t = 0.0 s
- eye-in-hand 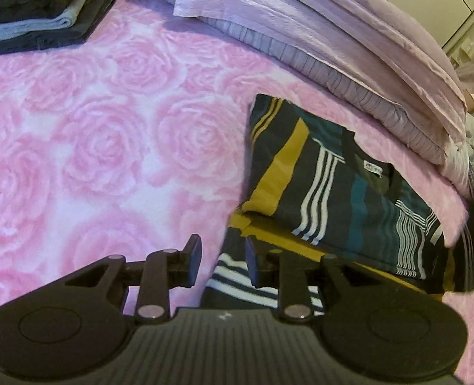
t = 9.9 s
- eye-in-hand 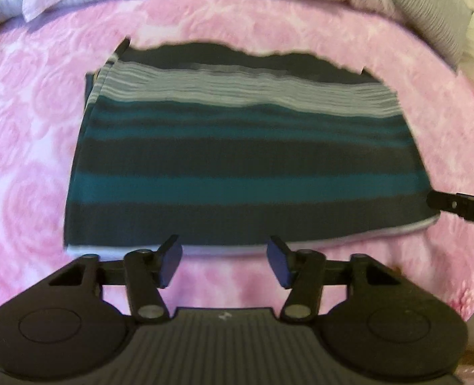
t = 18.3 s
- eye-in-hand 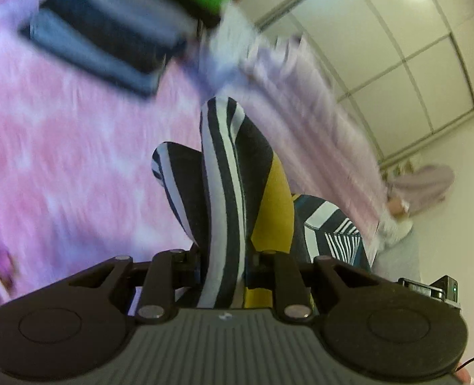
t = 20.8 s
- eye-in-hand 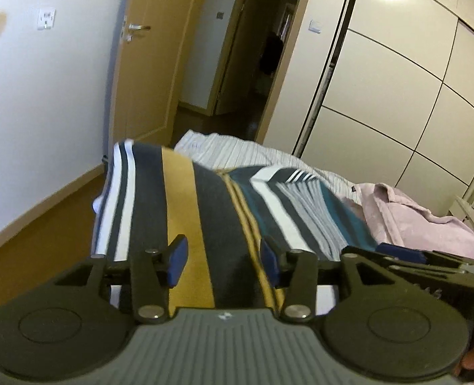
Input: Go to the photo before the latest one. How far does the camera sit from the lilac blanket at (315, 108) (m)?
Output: 0.659 metres
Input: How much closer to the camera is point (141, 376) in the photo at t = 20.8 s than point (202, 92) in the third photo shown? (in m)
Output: 0.647 metres
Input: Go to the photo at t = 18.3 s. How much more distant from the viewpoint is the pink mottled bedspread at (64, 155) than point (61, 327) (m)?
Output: 0.284 metres
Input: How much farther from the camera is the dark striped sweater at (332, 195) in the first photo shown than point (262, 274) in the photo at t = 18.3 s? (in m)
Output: 0.217 metres
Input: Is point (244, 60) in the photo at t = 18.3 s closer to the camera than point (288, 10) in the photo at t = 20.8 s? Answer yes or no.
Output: yes
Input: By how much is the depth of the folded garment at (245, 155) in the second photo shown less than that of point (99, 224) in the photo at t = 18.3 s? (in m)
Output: 0.075 metres
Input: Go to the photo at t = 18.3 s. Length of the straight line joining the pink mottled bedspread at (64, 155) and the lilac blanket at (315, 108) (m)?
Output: 0.628 metres
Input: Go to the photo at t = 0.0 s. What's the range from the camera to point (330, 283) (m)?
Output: 0.079 metres
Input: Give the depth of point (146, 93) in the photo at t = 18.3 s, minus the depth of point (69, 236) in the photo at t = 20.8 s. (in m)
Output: -0.678 metres
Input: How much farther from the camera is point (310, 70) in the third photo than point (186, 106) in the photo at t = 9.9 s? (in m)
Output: 0.387 metres
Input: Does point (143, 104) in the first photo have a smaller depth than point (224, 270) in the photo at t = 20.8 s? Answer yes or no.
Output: no
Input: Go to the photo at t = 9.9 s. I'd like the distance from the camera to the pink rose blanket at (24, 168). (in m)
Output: 0.237 metres
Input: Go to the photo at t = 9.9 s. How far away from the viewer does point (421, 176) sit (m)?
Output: 0.301 metres
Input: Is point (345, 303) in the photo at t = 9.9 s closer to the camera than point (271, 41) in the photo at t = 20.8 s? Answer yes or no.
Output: yes
